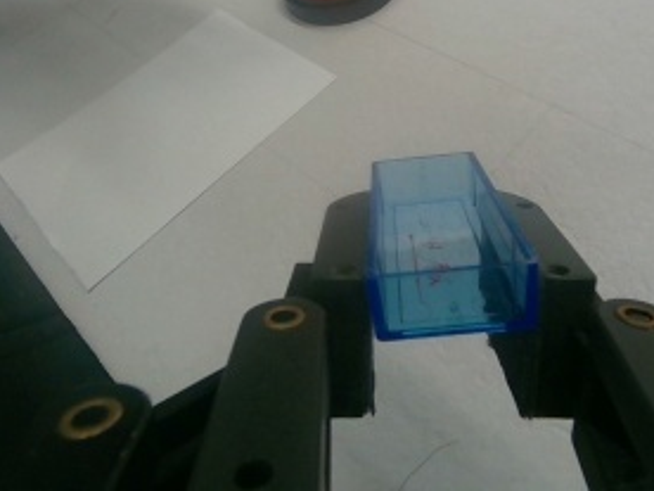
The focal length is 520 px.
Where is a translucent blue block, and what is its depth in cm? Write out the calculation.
Location: (451, 273)
Opposite edges: (370, 250), (524, 239)
Apparent size = √((524 − 370)² + (250 − 239)²) = 154 px
Actual size ≈ 2.4 cm
Distance = focal length × actual size ÷ apparent size = 520 × 2.4 ÷ 154 = 8.1 cm
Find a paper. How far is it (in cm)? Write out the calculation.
Location: (105, 176)
Opposite edges: (41, 229), (271, 41)
Apparent size = √((271 − 41)² + (229 − 41)²) = 297 px
Actual size ≈ 14.5 cm
Distance = focal length × actual size ÷ apparent size = 520 × 14.5 ÷ 297 = 25.4 cm
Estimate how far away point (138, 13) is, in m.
0.32
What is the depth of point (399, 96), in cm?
24.2
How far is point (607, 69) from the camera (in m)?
0.23
